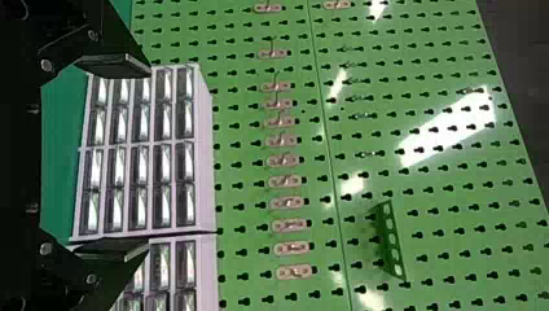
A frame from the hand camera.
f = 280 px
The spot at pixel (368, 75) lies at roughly 0.735 m from the camera.
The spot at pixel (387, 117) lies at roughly 0.704 m from the camera.
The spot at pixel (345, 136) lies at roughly 0.688 m from the camera.
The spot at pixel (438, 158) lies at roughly 0.677 m from the camera.
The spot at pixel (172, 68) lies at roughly 0.561 m from the camera.
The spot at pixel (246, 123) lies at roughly 0.693 m from the camera.
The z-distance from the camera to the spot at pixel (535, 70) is 0.821 m.
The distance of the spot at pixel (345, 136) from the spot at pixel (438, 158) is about 0.232 m.
